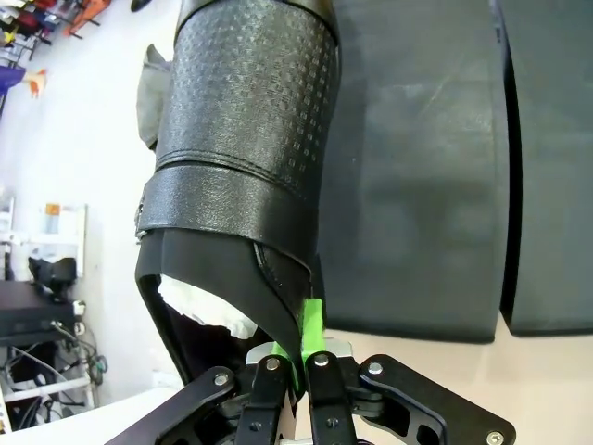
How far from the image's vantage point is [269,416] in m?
0.080

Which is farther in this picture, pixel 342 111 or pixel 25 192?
pixel 25 192

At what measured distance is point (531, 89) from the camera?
169 mm

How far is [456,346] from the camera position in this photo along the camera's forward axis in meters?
0.272

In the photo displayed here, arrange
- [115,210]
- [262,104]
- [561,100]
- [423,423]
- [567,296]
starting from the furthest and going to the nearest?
[115,210] → [567,296] → [561,100] → [262,104] → [423,423]

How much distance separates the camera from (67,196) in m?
2.203

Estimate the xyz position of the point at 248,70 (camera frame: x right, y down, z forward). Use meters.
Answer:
(-0.017, -0.054, 0.107)

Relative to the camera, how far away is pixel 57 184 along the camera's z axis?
229.8 centimetres

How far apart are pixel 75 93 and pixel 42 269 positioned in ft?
4.992

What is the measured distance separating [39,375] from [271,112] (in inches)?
111.49

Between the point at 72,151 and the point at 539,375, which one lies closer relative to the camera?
the point at 539,375

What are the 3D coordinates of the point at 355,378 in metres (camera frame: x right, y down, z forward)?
(0.018, 0.047, 0.098)

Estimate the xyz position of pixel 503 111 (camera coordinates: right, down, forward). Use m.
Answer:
(0.132, -0.074, 0.179)

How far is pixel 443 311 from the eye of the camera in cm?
22.2

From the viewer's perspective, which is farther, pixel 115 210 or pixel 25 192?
pixel 25 192

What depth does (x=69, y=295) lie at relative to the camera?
2108 mm

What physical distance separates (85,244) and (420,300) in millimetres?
2395

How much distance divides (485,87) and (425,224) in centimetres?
10.2

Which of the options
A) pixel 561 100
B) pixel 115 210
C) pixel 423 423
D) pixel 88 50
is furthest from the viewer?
pixel 88 50

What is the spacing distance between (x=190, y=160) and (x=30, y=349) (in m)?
2.783

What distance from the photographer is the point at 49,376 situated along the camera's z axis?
6.170 feet

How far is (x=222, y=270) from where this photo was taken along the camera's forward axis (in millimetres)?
100

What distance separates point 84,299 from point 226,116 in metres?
2.485
